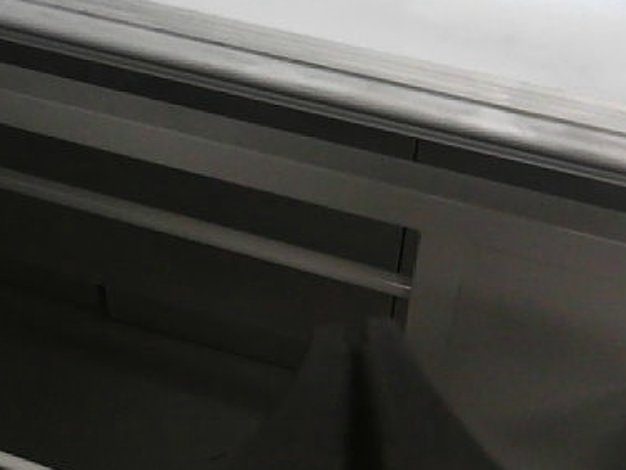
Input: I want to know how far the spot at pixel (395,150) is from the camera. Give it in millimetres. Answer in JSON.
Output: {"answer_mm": 259}
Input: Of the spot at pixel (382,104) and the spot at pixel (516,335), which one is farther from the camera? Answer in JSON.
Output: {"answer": "spot at pixel (516,335)"}
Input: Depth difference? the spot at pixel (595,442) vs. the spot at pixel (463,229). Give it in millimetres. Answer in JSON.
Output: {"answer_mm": 86}
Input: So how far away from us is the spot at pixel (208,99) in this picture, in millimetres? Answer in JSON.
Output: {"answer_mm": 268}
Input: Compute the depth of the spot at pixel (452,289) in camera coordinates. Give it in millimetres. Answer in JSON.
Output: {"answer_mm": 343}
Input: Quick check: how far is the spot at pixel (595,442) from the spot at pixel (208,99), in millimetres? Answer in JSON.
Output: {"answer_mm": 249}
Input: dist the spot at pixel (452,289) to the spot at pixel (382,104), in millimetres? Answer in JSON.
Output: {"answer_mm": 124}
